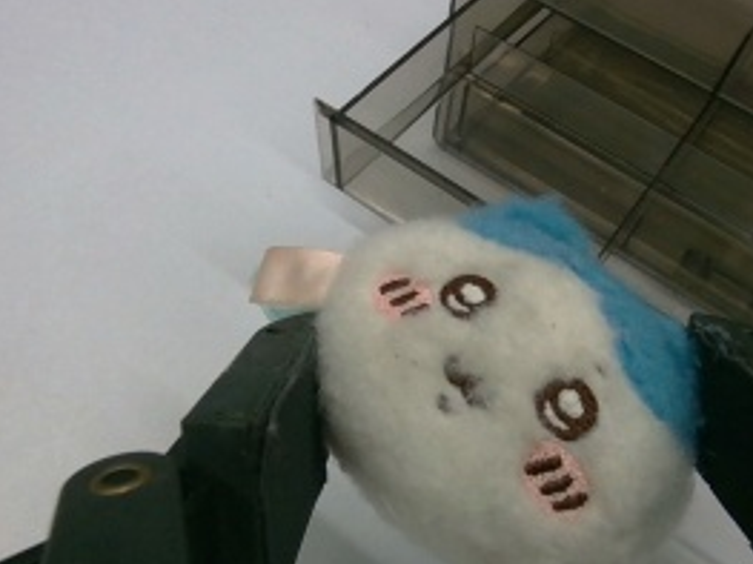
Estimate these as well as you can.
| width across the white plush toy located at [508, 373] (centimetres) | 5 |
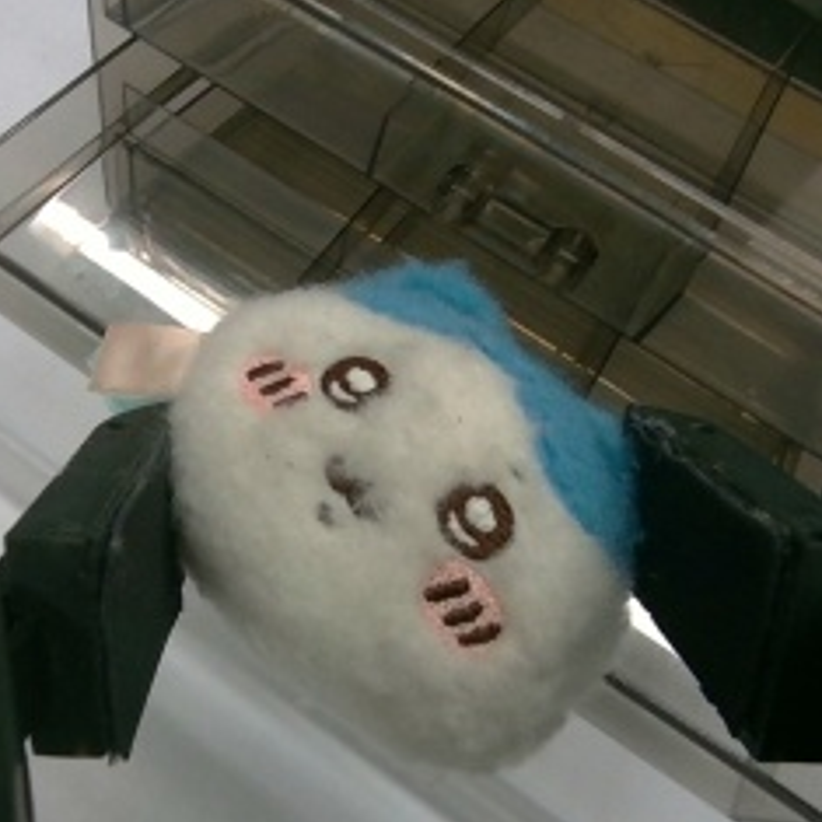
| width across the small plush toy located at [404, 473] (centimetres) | 5 |
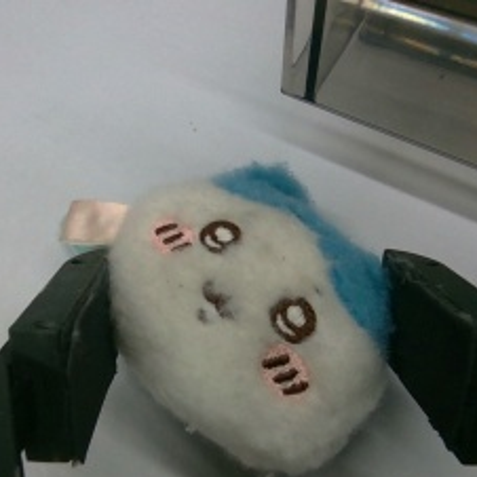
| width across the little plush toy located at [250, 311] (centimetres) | 5 |
